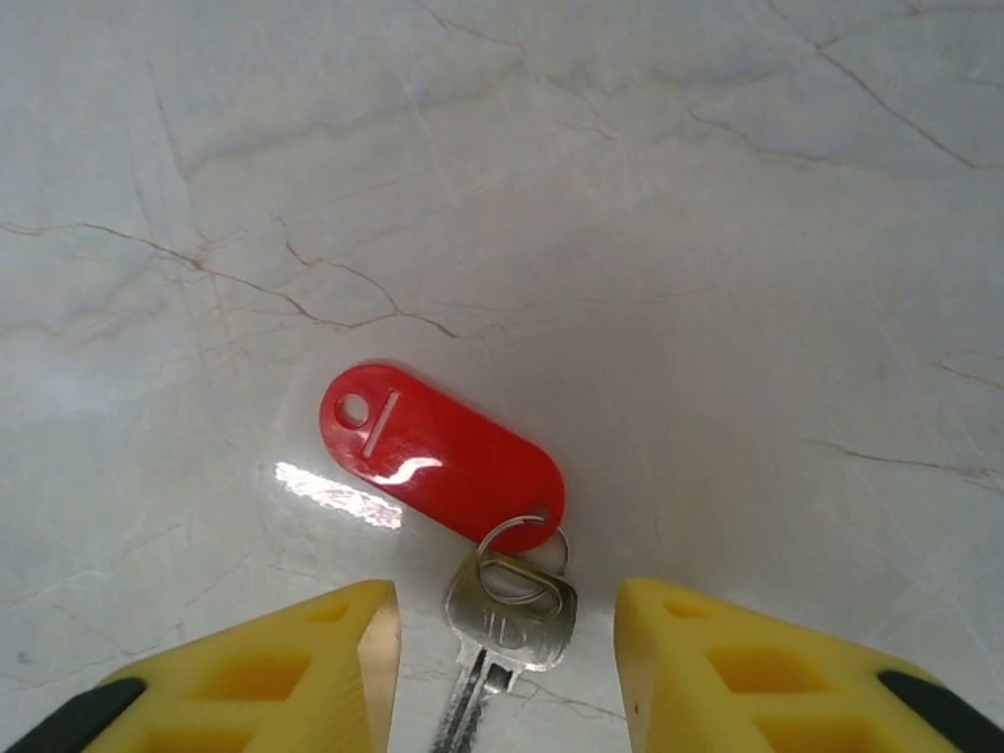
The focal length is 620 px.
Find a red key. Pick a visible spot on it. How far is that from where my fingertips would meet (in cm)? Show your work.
Where the fingertips would meet: pixel (504, 611), depth: about 9.3 cm
Red key: pixel (405, 438), depth: about 11.2 cm
Ahead = object depth - fingertip depth = 11.2 - 9.3 = 1.9 cm
Right of the fingertips: about -1.8 cm
Down from the fingertips: about -2.4 cm
Total distance = sqrt(ahead^2 + right^2 + down^2) = sqrt(1.9^2 + (-1.8)^2 + (-2.4)^2) = 3.6 cm
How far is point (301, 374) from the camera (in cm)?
11.5
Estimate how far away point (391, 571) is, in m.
0.118
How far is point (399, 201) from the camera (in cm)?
10.9
